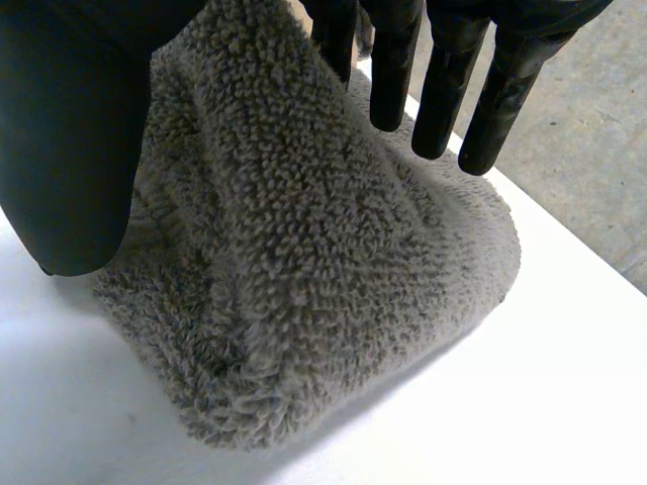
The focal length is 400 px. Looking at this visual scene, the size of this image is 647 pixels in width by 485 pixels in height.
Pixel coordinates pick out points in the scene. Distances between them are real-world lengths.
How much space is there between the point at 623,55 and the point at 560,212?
0.221m

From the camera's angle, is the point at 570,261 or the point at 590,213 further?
the point at 590,213

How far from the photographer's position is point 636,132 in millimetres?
515

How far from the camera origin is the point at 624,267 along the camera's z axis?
518mm

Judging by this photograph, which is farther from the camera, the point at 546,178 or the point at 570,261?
the point at 546,178

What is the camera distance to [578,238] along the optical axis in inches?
21.95

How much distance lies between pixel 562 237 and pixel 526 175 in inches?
6.28

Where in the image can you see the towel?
[304, 284]

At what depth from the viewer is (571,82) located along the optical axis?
0.574 m

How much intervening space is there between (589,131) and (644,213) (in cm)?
13.3

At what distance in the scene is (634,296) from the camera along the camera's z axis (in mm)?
442

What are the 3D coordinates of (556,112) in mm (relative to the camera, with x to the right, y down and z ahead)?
(352, -189, 588)

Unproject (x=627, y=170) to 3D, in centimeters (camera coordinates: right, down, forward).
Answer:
(40.5, -9.1, 52.0)

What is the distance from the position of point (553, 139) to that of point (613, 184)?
10.5 cm

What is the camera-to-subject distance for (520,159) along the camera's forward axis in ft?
2.050

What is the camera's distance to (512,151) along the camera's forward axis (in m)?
0.635

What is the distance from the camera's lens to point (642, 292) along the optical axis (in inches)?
19.79
